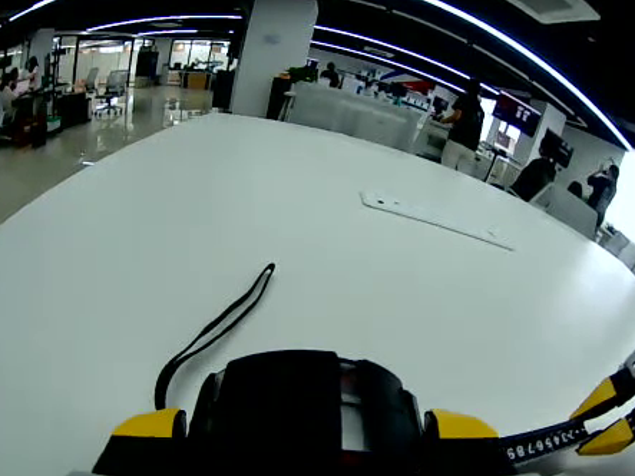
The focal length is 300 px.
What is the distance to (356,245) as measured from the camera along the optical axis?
33.2 centimetres

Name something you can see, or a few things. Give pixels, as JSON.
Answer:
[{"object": "blade", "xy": [541, 450]}]

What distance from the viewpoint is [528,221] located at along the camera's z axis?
73.6 cm

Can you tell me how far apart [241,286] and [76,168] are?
9.543ft

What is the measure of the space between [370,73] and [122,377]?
21.034 ft

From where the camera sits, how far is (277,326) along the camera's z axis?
0.206m

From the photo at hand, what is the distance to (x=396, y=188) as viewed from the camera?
56.7 centimetres

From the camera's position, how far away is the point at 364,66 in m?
5.379

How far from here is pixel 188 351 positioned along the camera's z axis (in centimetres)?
16.7

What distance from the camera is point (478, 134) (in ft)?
8.202

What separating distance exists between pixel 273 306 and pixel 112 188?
28.8 cm

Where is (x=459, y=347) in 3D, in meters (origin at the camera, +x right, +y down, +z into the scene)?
(0.123, 0.091, 0.226)

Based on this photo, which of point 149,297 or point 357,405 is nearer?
point 357,405

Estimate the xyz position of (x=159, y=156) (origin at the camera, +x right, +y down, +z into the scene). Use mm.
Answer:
(-267, -146, 456)

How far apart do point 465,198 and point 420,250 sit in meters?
0.408

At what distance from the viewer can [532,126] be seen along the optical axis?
9.191 ft

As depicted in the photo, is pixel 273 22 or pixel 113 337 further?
pixel 273 22

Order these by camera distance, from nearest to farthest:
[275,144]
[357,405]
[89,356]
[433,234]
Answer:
[357,405] < [89,356] < [433,234] < [275,144]
